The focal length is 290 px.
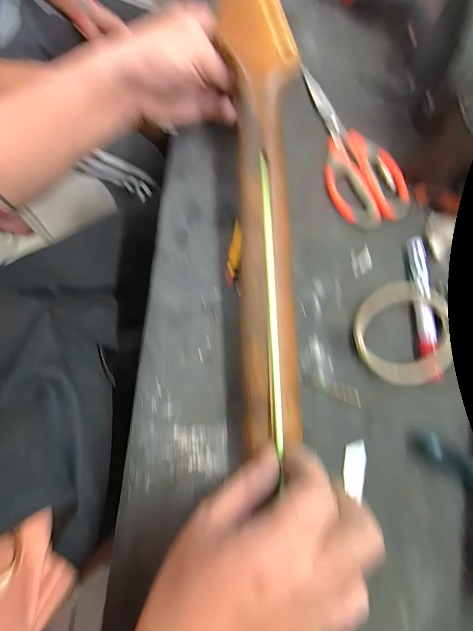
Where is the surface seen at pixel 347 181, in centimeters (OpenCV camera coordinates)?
(12.2, -14.7, 32.2)

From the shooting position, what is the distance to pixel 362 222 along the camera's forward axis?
308mm

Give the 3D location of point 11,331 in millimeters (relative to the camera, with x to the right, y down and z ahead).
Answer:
(-182, 13, 237)

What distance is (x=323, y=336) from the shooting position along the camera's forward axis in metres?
0.29

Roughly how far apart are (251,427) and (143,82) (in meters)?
0.33

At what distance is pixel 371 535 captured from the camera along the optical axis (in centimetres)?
16.8

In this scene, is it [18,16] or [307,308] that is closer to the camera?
[307,308]

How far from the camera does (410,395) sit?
27.4cm

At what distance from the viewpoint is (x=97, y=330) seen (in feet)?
1.26

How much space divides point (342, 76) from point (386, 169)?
141 millimetres

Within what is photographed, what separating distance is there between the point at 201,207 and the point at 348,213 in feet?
0.51

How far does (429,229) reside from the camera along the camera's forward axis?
1.020 ft

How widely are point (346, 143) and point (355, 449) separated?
0.33 m

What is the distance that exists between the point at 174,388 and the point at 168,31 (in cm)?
32.3

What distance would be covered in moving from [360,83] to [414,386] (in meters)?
0.36

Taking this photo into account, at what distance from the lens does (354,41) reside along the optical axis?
0.36 m

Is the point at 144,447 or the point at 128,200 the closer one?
the point at 144,447

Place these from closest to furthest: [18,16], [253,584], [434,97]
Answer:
[253,584]
[434,97]
[18,16]

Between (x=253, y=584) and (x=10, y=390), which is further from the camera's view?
(x=10, y=390)

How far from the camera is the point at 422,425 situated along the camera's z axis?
0.897 feet

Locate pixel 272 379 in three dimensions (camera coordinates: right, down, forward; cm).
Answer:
(3.0, 5.2, 24.1)

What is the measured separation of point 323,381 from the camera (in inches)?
11.04

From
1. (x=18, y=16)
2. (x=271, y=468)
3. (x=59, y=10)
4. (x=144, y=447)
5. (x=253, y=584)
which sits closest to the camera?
(x=253, y=584)
